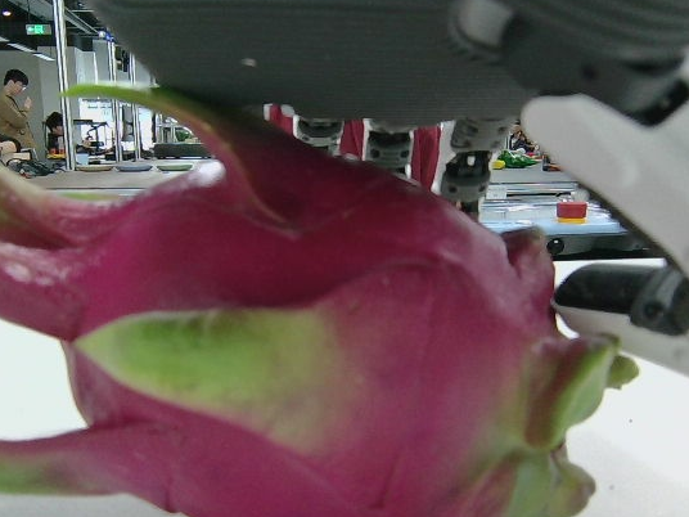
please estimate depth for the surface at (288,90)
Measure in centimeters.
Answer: 9.7 cm
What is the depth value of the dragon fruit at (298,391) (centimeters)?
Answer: 9.2 cm
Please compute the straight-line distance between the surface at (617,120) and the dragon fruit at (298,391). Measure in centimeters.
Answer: 5.9 cm
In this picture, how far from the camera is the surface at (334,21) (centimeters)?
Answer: 7.7 cm
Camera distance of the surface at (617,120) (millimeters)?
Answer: 78 mm
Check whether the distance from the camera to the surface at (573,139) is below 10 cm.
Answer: yep
